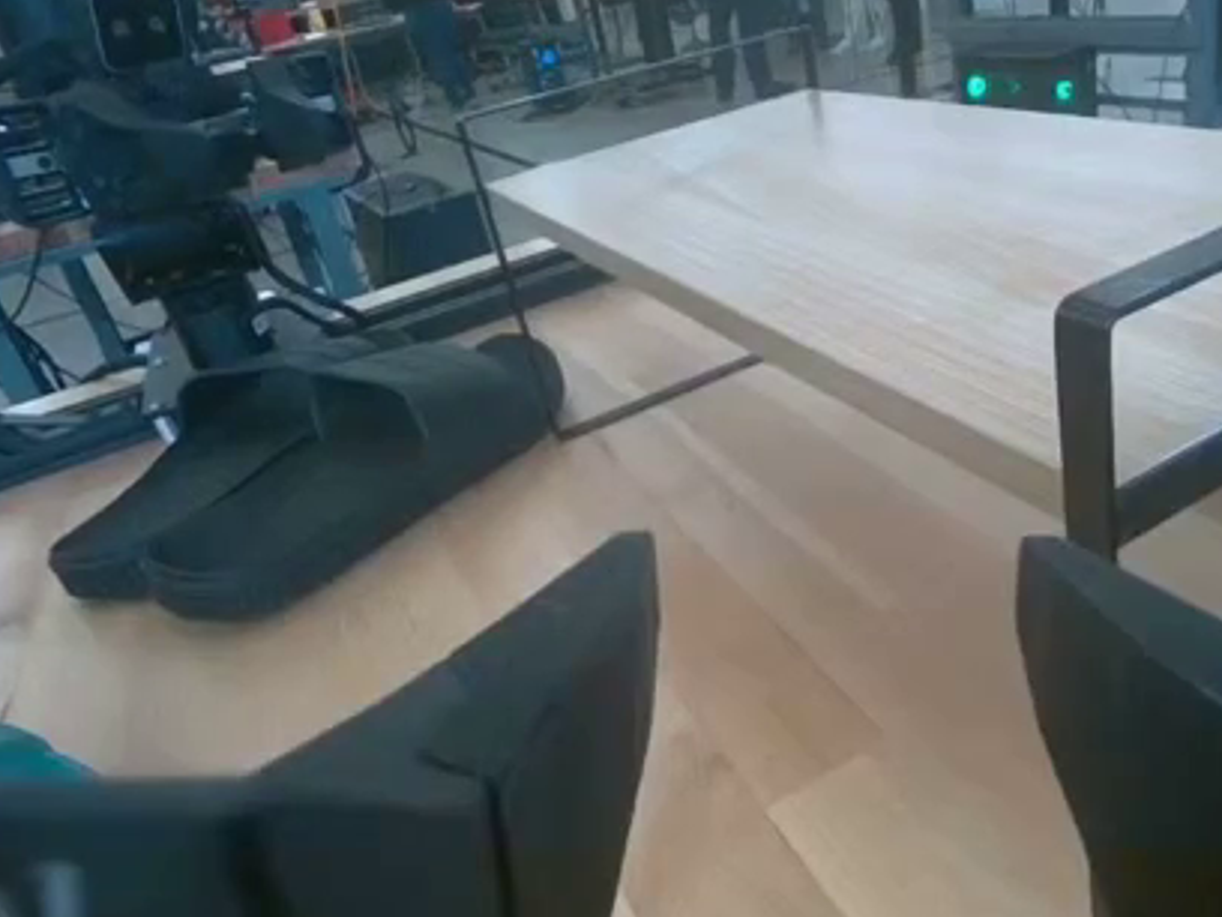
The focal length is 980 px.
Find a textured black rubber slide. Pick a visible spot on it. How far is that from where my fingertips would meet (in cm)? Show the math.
Where the fingertips would meet: at (852, 598), depth ≈ 10.9 cm
Textured black rubber slide: at (426, 412), depth ≈ 49.4 cm
Forward = object depth − fingertip depth = 49.4 − 10.9 = 38.5 cm
Right of the fingertips ≈ -17.8 cm
Down from the fingertips ≈ -2.8 cm
Distance = √(forward² + right² + down²) = √(38.5² + (-17.8)² + (-2.8)²) = 42.5 cm
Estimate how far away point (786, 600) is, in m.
0.383
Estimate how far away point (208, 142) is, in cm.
50.9
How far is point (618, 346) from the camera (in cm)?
63.6
